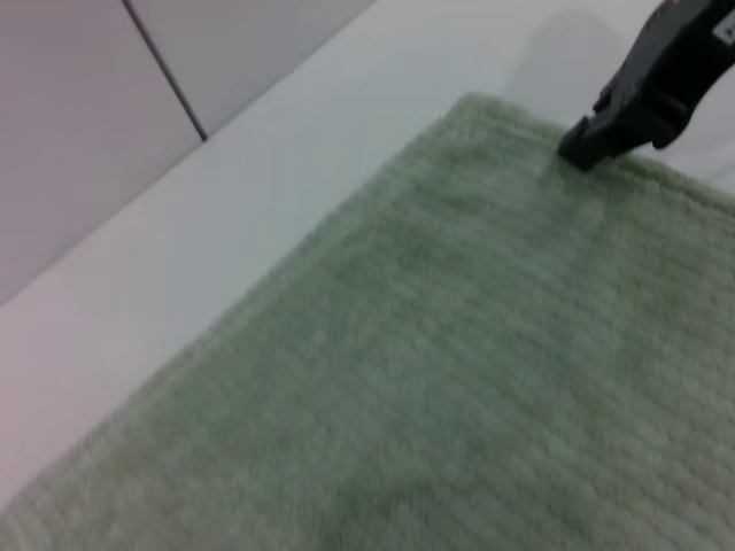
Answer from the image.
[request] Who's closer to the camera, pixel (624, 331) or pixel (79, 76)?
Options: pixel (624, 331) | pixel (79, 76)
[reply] pixel (624, 331)
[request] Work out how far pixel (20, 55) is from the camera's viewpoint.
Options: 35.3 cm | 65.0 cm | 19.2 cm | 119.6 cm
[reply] 35.3 cm
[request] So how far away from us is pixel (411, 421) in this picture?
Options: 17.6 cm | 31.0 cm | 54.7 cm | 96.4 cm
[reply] 31.0 cm
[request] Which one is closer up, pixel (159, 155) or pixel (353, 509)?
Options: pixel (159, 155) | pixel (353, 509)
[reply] pixel (353, 509)
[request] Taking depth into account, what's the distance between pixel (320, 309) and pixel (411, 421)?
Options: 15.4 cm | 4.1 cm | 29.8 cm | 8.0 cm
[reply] 8.0 cm
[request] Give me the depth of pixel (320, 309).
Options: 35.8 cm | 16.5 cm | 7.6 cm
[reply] 35.8 cm
